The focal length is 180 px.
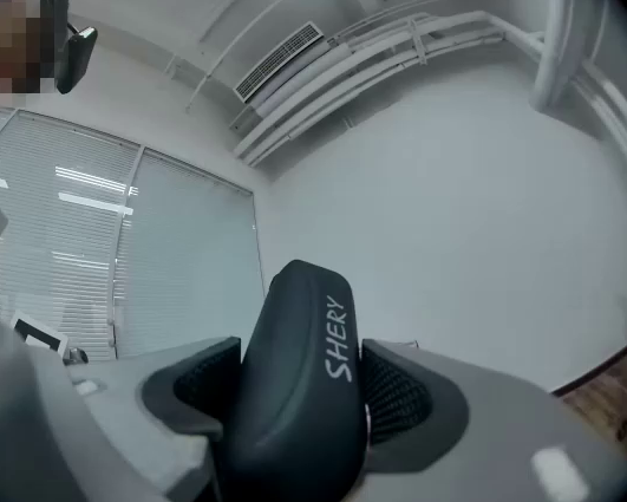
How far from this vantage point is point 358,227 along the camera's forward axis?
4.474 ft

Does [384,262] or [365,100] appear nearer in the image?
[384,262]

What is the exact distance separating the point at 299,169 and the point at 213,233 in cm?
109.4

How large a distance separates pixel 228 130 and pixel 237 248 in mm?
1363

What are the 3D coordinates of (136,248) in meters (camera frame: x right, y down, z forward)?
(-1.008, -0.016, 0.750)

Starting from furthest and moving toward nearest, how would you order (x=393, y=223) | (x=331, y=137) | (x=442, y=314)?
(x=331, y=137)
(x=393, y=223)
(x=442, y=314)

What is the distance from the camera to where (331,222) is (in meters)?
1.496

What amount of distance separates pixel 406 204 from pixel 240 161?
1607 mm

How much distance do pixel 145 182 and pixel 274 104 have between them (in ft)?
3.888

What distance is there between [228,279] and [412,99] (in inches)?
84.20

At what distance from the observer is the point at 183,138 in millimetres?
1130

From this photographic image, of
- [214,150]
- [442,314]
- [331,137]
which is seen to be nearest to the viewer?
[442,314]

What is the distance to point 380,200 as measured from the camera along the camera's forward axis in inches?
50.72

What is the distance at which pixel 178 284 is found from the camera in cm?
91.4

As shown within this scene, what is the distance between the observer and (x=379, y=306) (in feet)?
3.950

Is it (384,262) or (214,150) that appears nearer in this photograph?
(384,262)

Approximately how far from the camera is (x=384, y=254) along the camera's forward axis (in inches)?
48.59

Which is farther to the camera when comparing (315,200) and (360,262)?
(315,200)

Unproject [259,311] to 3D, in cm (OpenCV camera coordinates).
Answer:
(-43.1, 48.3, 134.3)

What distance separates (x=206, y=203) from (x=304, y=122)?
3.685 ft

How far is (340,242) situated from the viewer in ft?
4.692

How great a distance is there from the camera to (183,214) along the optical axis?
1058mm

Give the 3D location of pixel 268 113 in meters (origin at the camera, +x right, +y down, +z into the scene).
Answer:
(-0.378, -1.210, 1.317)
